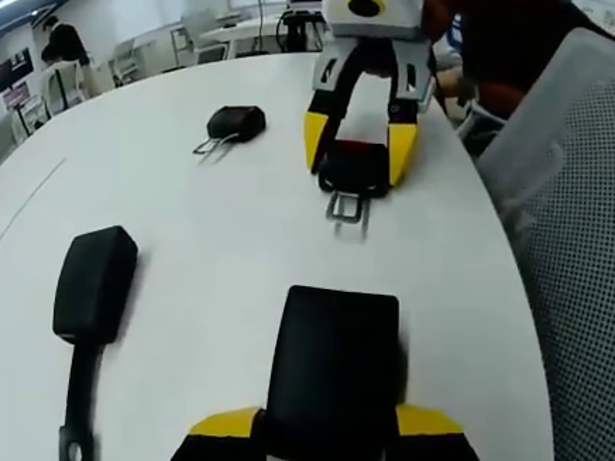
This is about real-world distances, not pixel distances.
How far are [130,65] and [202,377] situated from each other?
15.731 ft

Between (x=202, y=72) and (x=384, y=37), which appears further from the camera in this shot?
(x=202, y=72)

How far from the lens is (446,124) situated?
0.300 metres

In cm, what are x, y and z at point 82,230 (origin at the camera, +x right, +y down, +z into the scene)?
(-20.5, -0.7, 21.6)

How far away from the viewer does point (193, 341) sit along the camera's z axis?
14.0 cm

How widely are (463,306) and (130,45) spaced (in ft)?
16.174

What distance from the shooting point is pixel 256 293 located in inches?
6.27

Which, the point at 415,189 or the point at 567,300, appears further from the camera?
the point at 415,189

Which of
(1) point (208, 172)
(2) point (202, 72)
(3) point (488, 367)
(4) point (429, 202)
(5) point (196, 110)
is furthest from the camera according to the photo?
(2) point (202, 72)

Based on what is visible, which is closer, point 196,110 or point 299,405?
point 299,405

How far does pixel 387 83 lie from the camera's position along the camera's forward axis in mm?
406

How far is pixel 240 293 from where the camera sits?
6.28 inches

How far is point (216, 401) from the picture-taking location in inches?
4.61

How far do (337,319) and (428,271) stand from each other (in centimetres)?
8.0

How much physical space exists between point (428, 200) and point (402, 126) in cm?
5.9

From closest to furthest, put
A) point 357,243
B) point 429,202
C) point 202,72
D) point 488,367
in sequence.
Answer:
point 488,367, point 357,243, point 429,202, point 202,72

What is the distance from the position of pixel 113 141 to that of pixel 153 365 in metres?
0.359

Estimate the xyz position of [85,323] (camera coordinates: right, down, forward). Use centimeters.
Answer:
(-12.5, 4.7, 12.7)

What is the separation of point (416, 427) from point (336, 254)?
0.112 metres

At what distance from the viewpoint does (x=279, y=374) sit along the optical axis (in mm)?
98

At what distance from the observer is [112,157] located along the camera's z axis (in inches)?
12.30

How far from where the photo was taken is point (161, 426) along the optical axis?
0.107 metres

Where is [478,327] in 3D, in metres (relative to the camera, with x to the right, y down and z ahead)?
(0.091, 0.050, 0.133)
